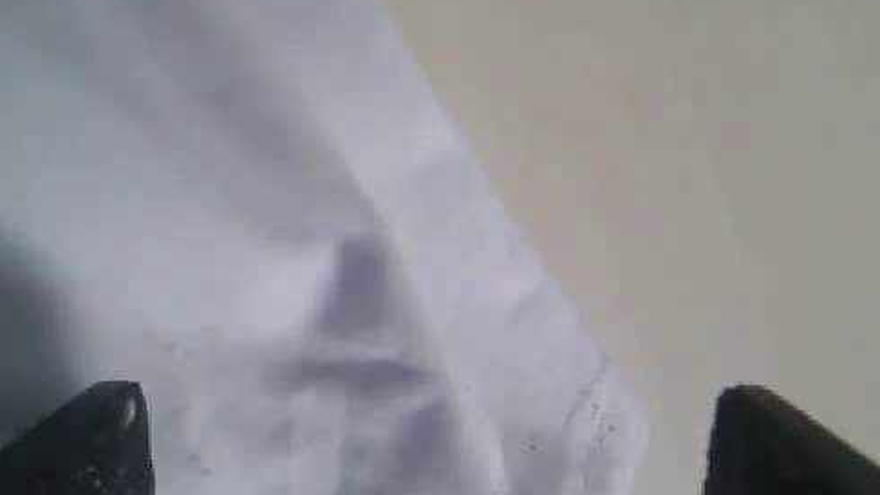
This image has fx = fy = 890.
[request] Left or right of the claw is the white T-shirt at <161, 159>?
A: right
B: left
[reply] B
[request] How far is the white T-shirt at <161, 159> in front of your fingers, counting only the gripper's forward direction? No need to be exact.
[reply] 3 cm
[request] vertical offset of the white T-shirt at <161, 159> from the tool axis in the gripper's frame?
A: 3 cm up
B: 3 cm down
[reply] A
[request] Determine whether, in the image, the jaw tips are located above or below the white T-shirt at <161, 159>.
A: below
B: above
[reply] A
